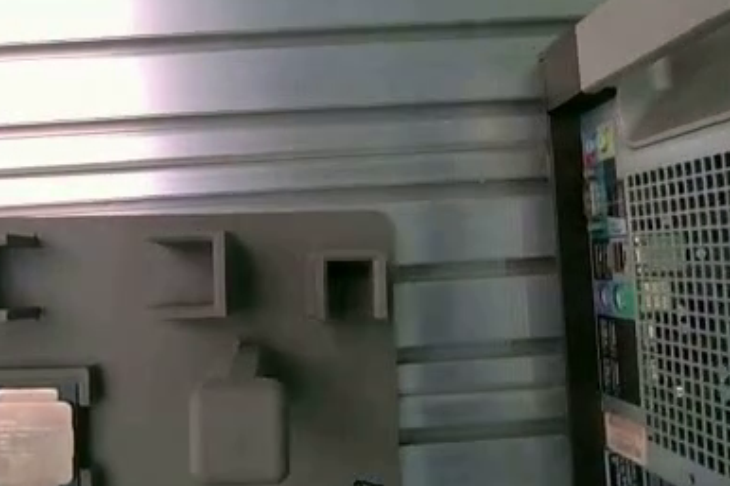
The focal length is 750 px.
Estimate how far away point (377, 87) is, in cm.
36.9
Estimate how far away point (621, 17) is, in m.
0.276
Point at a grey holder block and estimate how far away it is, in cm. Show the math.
Position in the image: (350, 278)
Opposite edges: (309, 285), (388, 285)
Size in the image = 388 - 309 = 79 px
Actual size ≈ 3.4 cm
Depth = focal length * actual size / size in the image = 750 * 3.4 / 79 = 32.3 cm
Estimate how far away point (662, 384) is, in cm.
29.8
